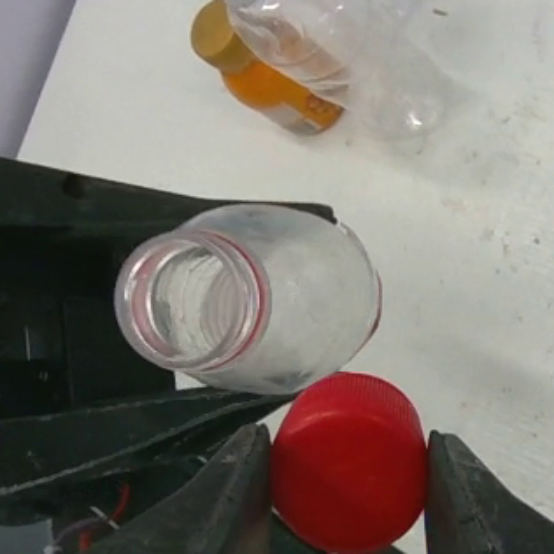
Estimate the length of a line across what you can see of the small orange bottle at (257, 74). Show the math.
True size ≈ 11.8 cm
Endpoints: (195, 19), (320, 131)
Size in pixels = √((320 − 195)² + (131 − 19)²) = 168 px
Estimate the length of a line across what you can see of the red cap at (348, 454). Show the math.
True size ≈ 3.3 cm
Endpoints: (348, 374), (348, 553)
Size in pixels = 553 − 374 = 179 px
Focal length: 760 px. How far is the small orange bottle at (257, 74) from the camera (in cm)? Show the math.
Distance = focal length × true size / size in pixels = 760 × 11.8 / 168 = 53.4 cm
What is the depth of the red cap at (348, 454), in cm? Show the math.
Distance = focal length × true size / size in pixels = 760 × 3.3 / 179 = 14.0 cm
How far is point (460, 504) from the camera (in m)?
0.102
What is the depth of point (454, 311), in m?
0.511
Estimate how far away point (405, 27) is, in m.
0.552
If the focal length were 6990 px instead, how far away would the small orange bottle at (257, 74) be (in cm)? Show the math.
Distance = focal length × true size / size in pixels = 6990 × 11.8 / 168 = 491.0 cm
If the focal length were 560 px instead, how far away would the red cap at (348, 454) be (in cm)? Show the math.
Distance = focal length × true size / size in pixels = 560 × 3.3 / 179 = 10.3 cm
